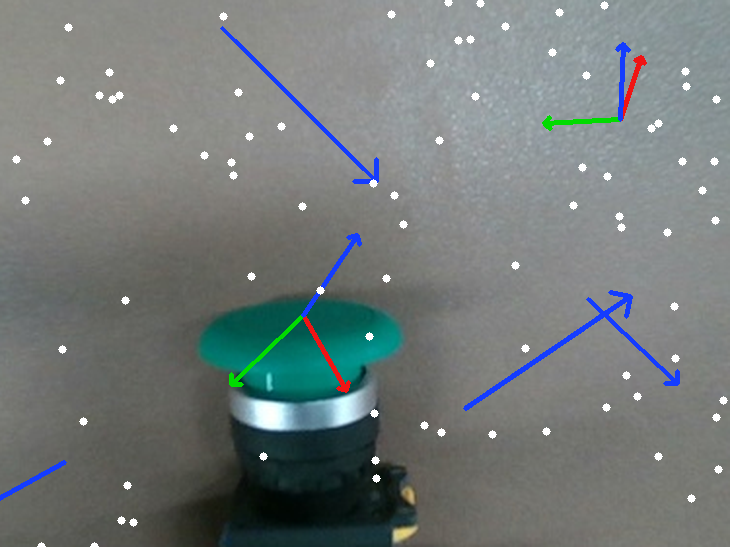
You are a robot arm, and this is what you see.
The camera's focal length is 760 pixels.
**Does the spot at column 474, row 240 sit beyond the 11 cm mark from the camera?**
Yes.

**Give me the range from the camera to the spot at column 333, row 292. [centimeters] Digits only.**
16.1

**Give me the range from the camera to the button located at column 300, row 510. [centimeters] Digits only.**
14.2

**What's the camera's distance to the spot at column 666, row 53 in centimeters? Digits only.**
15.8

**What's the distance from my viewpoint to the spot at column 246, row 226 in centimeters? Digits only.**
15.8

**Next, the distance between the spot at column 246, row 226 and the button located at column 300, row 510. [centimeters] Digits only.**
5.9

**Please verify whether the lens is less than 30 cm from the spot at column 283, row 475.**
Yes.

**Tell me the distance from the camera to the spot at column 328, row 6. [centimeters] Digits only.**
15.4

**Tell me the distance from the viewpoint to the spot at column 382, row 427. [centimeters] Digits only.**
16.5

